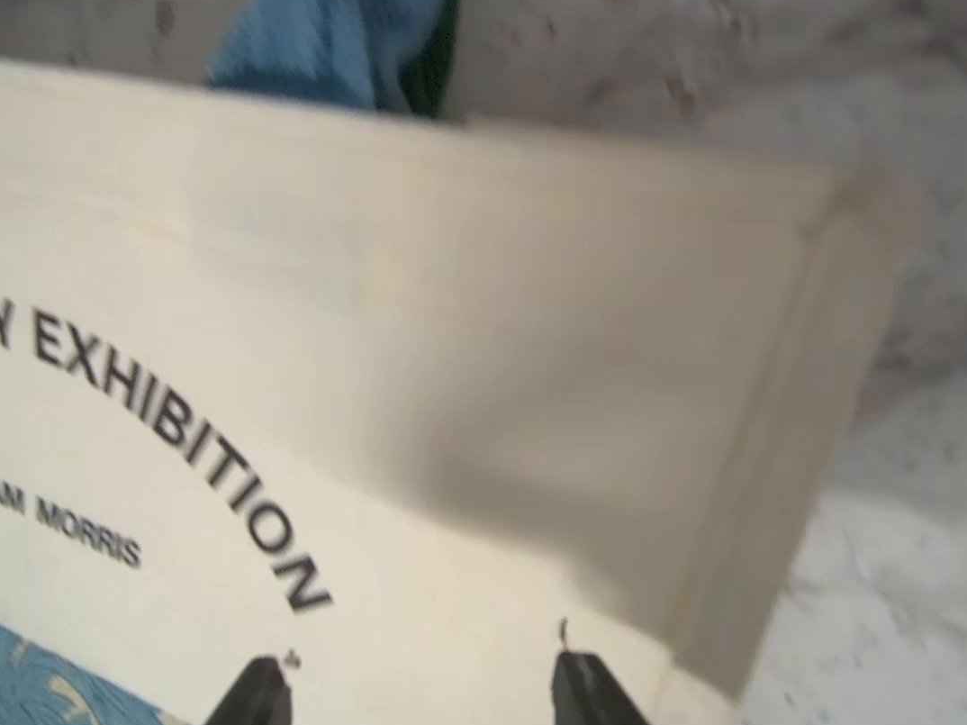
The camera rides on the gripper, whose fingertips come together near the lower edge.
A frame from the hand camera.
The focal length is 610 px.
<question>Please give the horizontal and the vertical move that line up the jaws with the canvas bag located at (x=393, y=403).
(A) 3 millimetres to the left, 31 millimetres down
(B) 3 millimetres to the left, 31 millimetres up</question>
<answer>(B)</answer>
